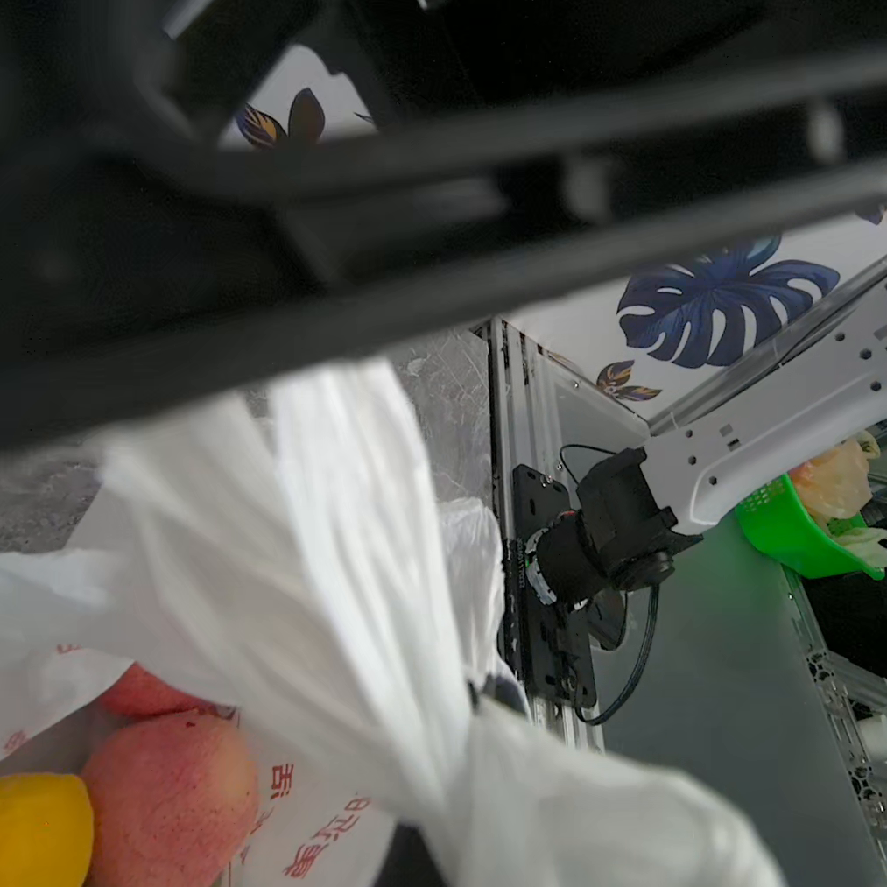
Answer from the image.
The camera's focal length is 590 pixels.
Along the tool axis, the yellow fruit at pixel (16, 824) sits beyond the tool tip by 50mm.
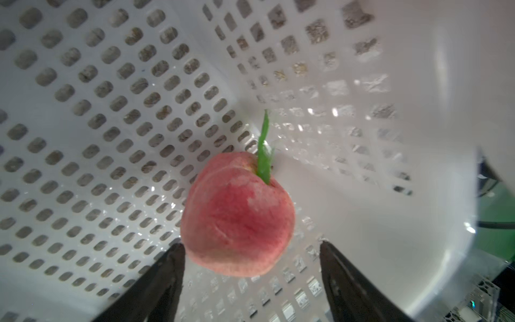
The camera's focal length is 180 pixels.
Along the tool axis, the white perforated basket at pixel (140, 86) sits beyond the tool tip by 53mm.
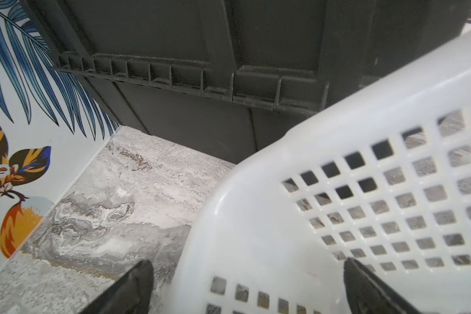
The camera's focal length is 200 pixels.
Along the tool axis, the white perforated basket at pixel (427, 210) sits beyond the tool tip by 12mm.
